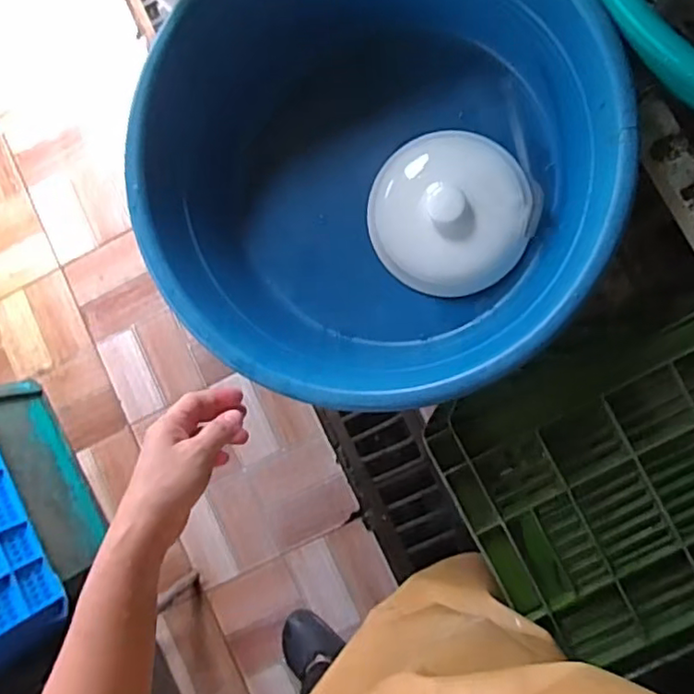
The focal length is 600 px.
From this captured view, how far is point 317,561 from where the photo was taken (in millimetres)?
1291

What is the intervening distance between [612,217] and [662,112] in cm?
14.3

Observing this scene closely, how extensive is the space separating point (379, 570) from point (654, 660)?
71.0 centimetres

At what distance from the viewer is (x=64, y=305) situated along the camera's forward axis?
1382 mm

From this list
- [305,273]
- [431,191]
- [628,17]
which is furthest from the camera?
[305,273]

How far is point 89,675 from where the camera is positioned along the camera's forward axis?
39.5 cm

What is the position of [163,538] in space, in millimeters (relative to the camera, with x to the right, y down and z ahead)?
(-125, 133, 451)

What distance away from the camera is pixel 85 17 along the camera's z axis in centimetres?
133.3

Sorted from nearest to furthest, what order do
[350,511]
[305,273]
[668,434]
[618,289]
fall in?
[668,434] → [305,273] → [618,289] → [350,511]

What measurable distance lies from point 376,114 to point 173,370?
817mm

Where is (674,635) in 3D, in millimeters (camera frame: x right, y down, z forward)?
(334, 289, 591)

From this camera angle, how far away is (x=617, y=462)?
1.987 ft

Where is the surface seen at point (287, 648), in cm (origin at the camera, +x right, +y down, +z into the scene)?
(-10.7, 59.7, 126.0)

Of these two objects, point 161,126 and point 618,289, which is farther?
point 618,289

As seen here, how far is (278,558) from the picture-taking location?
4.305 feet

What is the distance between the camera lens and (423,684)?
0.327 metres

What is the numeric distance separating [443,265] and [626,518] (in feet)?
1.090

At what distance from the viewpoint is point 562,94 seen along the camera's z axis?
1.985ft

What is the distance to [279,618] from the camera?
1316 millimetres

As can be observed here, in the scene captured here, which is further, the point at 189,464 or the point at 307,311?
the point at 307,311

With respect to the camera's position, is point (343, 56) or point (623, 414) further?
point (343, 56)

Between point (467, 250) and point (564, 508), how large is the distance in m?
0.297

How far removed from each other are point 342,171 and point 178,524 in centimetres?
46.2
